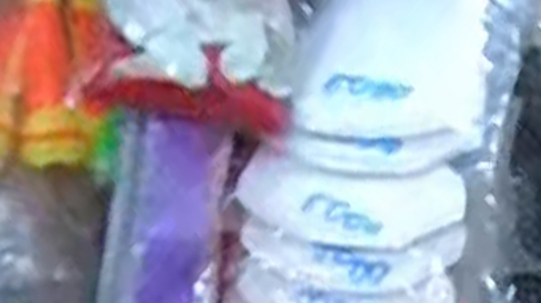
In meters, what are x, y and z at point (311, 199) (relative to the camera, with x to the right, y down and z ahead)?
(0.021, 0.024, 0.626)

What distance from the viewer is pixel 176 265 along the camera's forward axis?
65.9cm

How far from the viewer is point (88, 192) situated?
667 mm

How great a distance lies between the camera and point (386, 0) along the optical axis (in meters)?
0.648

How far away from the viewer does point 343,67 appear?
2.110 feet

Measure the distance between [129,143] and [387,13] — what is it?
153 millimetres

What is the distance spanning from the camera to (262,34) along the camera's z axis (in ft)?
2.059

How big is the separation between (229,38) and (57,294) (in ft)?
0.533

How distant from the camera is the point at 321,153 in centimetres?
62.1

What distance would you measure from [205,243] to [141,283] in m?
0.040

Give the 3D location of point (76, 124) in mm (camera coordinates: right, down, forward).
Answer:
(-104, -14, 665)

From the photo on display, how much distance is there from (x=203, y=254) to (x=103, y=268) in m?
0.054

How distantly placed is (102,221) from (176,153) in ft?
0.175

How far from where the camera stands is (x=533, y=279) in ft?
1.995

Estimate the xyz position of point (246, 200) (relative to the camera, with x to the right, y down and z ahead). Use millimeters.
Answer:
(-13, 27, 657)

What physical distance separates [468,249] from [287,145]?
110mm

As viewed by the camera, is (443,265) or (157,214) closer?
(443,265)

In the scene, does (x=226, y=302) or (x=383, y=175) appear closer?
(x=383, y=175)

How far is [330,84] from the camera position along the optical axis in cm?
63.6

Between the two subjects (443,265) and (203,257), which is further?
(203,257)

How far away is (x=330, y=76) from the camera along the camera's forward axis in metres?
0.641
